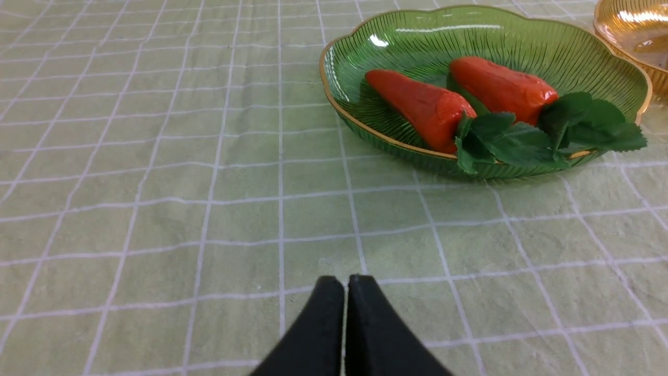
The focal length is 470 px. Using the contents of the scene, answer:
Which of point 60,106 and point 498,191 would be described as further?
point 60,106

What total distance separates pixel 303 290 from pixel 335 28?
353 millimetres

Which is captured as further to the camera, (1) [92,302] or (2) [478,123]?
(2) [478,123]

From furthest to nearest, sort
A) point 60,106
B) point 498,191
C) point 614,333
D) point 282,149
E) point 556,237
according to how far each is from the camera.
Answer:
point 60,106, point 282,149, point 498,191, point 556,237, point 614,333

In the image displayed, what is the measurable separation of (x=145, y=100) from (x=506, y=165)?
0.31 metres

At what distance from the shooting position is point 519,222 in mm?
300

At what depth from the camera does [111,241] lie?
295mm

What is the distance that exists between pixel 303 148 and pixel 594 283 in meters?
0.21

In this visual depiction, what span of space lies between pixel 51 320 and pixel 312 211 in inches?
6.26

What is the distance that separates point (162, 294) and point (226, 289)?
0.117 ft

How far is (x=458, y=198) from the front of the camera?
317mm

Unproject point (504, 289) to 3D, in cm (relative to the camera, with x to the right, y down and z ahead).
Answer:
(9.4, 5.3, 26.4)

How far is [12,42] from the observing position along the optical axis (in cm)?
51.5

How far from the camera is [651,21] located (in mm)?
474

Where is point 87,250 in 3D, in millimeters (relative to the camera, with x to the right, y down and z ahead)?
(-152, 35, 290)

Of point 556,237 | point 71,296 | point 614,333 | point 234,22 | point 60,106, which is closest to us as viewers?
point 614,333

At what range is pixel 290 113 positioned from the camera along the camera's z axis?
400mm

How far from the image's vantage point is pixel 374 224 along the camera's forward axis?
0.30 m

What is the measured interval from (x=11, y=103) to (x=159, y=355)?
0.31m

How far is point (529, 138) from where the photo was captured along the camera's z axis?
294 millimetres

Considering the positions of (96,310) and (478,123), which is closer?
(96,310)

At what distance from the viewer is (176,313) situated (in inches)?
10.08

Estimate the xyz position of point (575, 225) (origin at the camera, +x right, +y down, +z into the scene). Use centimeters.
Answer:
(15.1, 2.0, 29.7)
